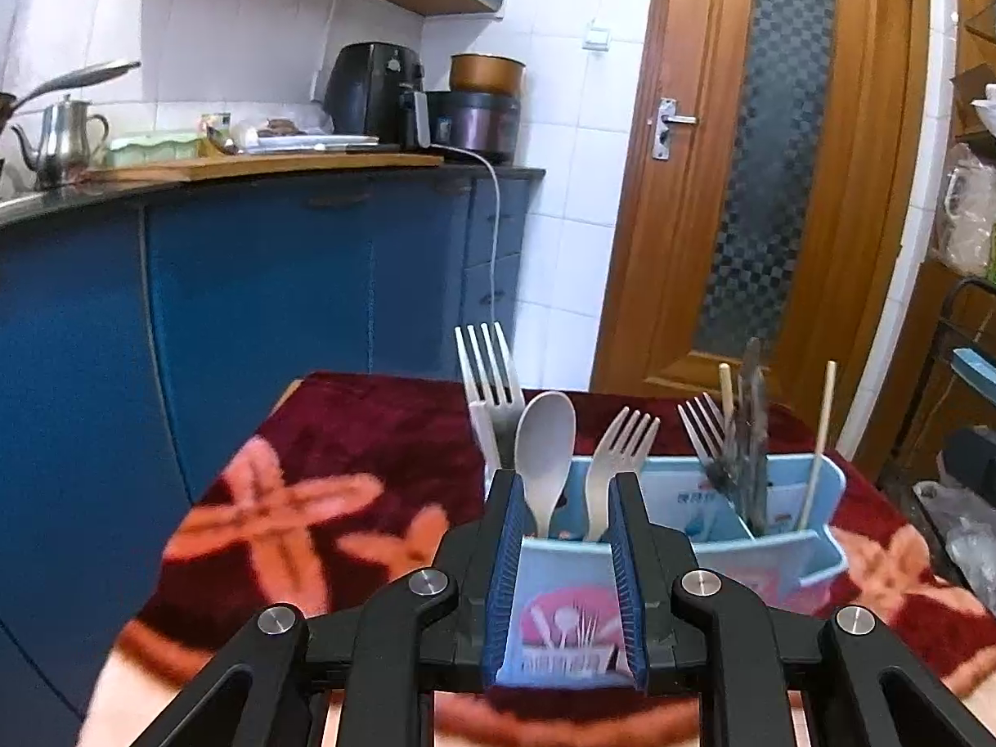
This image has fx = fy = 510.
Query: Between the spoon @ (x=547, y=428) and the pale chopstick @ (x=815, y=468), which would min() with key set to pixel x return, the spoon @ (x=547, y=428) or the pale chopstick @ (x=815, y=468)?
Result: The spoon
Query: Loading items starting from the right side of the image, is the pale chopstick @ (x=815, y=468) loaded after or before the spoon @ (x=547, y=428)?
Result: Before
